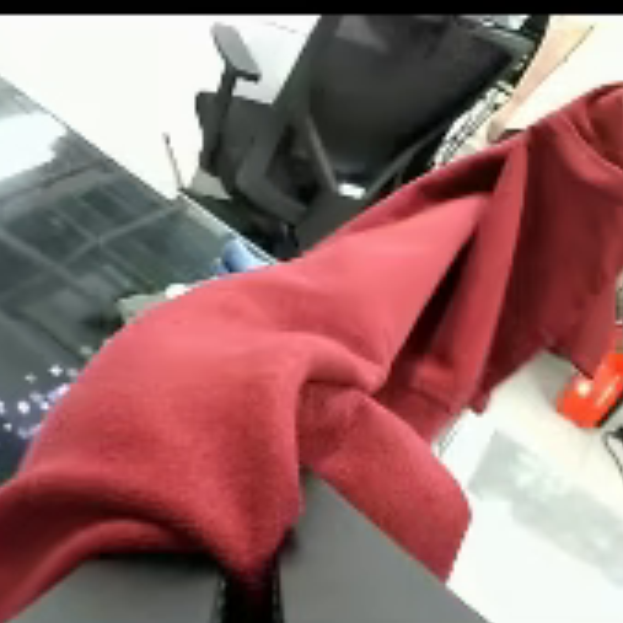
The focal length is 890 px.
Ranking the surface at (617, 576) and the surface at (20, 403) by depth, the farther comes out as the surface at (617, 576).
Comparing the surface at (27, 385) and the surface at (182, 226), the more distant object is the surface at (182, 226).
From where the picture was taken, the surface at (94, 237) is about 115.1 centimetres away.
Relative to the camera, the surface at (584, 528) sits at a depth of 117.2 centimetres.
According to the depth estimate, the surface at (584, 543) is 115.0 centimetres from the camera.
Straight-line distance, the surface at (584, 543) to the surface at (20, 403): 72.5 centimetres.
